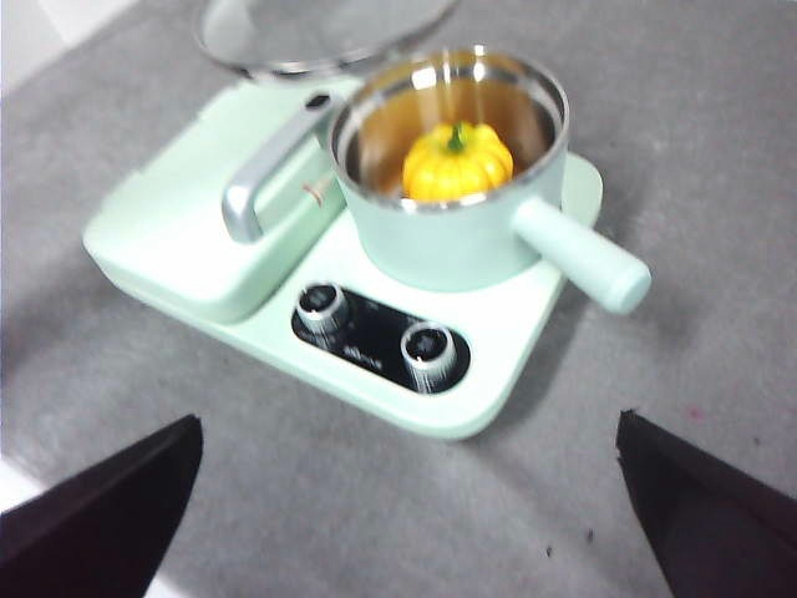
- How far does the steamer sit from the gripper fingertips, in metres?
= 0.23
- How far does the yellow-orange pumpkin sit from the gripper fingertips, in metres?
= 0.29
